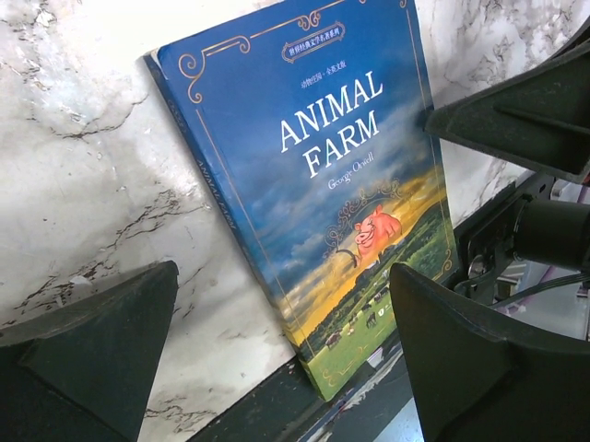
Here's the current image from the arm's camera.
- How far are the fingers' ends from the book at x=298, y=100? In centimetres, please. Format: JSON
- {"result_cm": 7.7}
